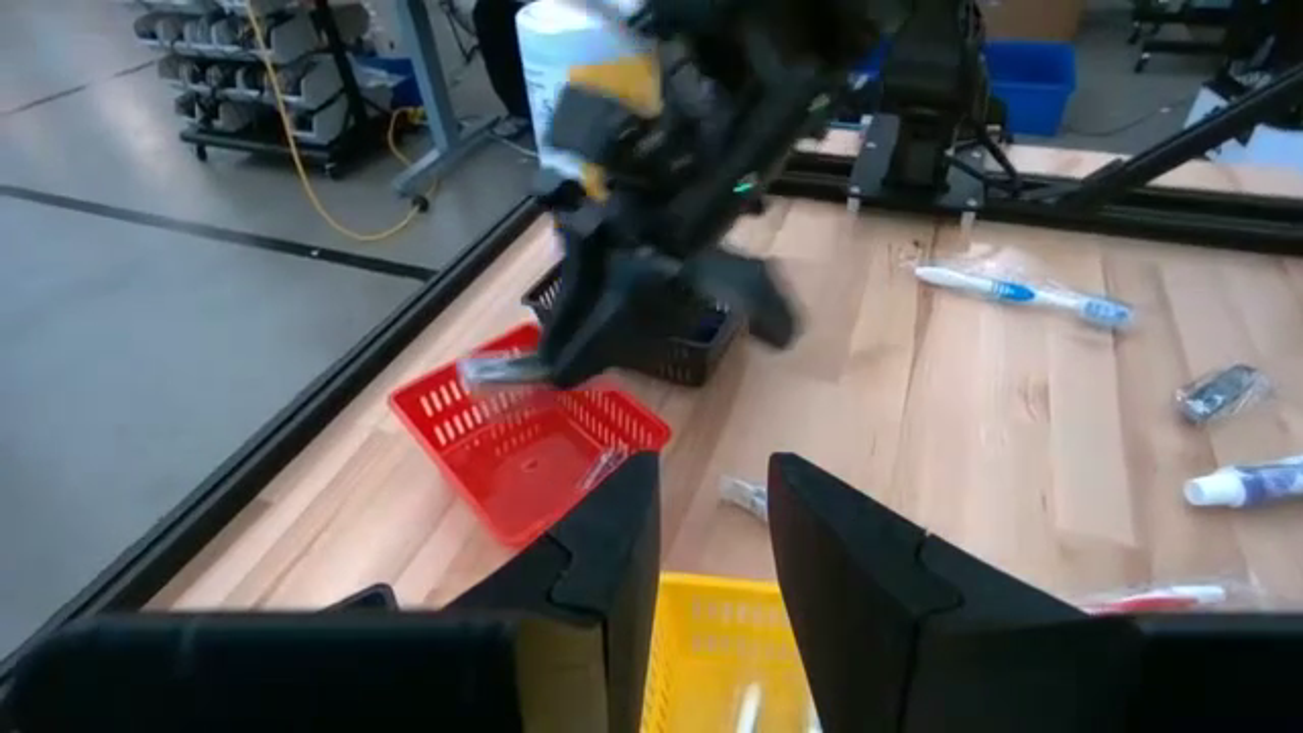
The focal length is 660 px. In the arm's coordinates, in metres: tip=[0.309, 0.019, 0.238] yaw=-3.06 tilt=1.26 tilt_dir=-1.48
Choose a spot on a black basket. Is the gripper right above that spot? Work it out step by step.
Black basket: at (676, 359)
Going straight down, the gripper lands: below the picture
Offset right in the picture ≈ -0.004 m
Offset up in the picture ≈ 0.298 m
Picture right, in the arm's axes = (cos(yaw), sin(yaw)) = (cos(-3.06), sin(-3.06)) = (-0.997, -0.082)
Picture up, in the arm's axes = (-sin(yaw), cos(yaw)) = (0.082, -0.997)
Move = offset right × picture right + offset up × picture up = -0.004 × (-0.997, -0.082) + 0.298 × (0.082, -0.997) = (0.028, -0.297) m
New position = tip + move = (0.309, 0.019) + (0.028, -0.297) = (0.337, -0.278) m
Length of the move = √(0.028² + (-0.297)²) = 0.298 m
Lined up (within 0.02 m)? 0.298 ≥ 0.02, so no
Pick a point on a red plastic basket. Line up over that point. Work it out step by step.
Red plastic basket: at (518, 444)
Going straight down, the gripper lands: below the picture
Offset right in the picture ≈ -0.112 m
Offset up in the picture ≈ 0.248 m
Picture right, in the arm's axes = (cos(yaw), sin(yaw)) = (cos(-3.06), sin(-3.06)) = (-0.997, -0.082)
Picture up, in the arm's axes = (-sin(yaw), cos(yaw)) = (0.082, -0.997)
Move = offset right × picture right + offset up × picture up = -0.112 × (-0.997, -0.082) + 0.248 × (0.082, -0.997) = (0.132, -0.238) m
New position = tip + move = (0.309, 0.019) + (0.132, -0.238) = (0.441, -0.219) m
Length of the move = √(0.132² + (-0.238)²) = 0.272 m
Lined up already (within 0.02 m)? 0.272 ≥ 0.02, so no
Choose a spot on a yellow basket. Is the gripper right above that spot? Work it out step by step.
Yellow basket: at (721, 638)
Going straight down, the gripper lands: below the picture
Offset right in the picture ≈ 0.013 m
Offset up in the picture ≈ 0.096 m
Picture right, in the arm's axes = (cos(yaw), sin(yaw)) = (cos(-3.06), sin(-3.06)) = (-0.997, -0.082)
Picture up, in the arm's axes = (-sin(yaw), cos(yaw)) = (0.082, -0.997)
Move = offset right × picture right + offset up × picture up = 0.013 × (-0.997, -0.082) + 0.096 × (0.082, -0.997) = (-0.005, -0.097) m
New position = tip + move = (0.309, 0.019) + (-0.005, -0.097) = (0.304, -0.078) m
Length of the move = √((-0.005)² + (-0.097)²) = 0.097 m
Lined up (within 0.02 m)? 0.097 ≥ 0.02, so no
